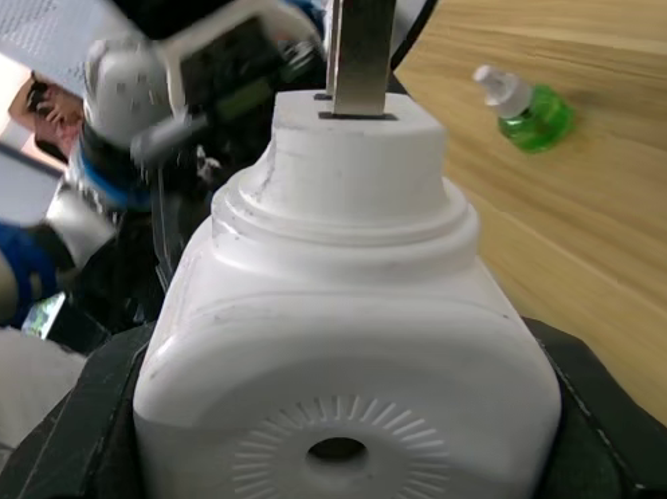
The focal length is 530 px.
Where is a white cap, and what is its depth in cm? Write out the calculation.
Pixel: (509, 94)
Endpoints: (480, 68), (525, 110)
Span in the image = sqrt((525 - 480)^2 + (110 - 68)^2) = 62 px
True span: about 4.4 cm
Distance = focal length * true span / span in the image = 530 * 4.4 / 62 = 37.6 cm
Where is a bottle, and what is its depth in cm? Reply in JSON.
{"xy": [536, 118], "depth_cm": 37.1}
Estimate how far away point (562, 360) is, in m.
0.07
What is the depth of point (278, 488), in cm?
7.4
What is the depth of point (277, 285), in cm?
6.5
